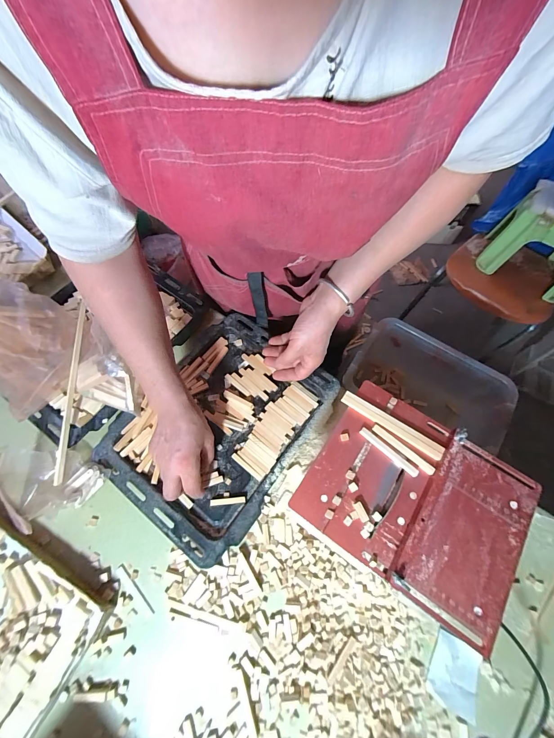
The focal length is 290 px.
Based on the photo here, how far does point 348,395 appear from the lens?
15.45 inches

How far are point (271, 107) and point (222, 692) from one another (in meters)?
0.604

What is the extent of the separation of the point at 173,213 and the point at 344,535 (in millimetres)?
372

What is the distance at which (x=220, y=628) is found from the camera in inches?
15.25

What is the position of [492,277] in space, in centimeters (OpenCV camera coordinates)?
(75.5, -32.1, 101.7)

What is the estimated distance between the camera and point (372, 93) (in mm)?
182

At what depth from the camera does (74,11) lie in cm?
14.7

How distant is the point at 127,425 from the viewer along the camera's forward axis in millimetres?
471

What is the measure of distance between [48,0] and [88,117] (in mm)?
47

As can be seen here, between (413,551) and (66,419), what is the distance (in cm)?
50.4

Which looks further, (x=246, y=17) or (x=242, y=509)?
(x=242, y=509)

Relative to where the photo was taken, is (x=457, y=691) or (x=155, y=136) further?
(x=457, y=691)

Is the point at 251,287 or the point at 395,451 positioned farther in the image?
the point at 251,287

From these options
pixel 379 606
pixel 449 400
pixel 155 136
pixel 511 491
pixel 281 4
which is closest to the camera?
pixel 281 4

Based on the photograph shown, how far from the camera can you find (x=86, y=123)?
0.611ft

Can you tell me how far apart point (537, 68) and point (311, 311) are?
0.885 ft

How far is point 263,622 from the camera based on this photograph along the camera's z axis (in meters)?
0.392

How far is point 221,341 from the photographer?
0.547m

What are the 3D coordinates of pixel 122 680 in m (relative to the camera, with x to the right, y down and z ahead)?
(-0.197, 0.397, 0.370)

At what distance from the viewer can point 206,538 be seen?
1.359 feet

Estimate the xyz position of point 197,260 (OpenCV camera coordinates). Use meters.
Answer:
(-0.130, -0.179, 0.475)

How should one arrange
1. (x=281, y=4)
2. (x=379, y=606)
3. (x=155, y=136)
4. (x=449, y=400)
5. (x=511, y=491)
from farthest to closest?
(x=449, y=400) > (x=379, y=606) > (x=511, y=491) > (x=155, y=136) > (x=281, y=4)

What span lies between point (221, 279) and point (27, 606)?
527mm
